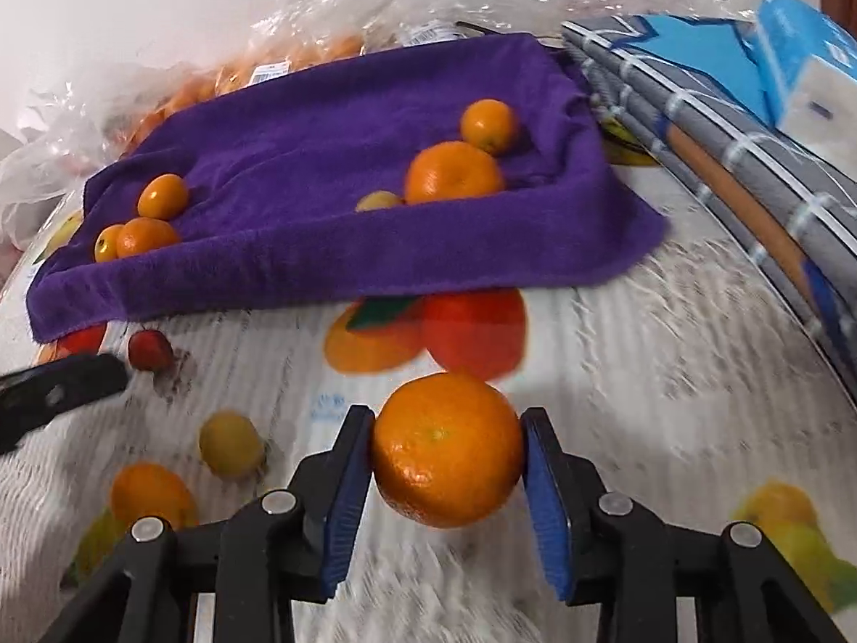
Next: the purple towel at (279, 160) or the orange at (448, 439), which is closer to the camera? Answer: orange
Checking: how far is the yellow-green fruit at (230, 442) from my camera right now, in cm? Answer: 14.1
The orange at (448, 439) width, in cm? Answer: 3.7
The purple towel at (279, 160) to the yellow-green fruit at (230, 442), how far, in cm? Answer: 20.0
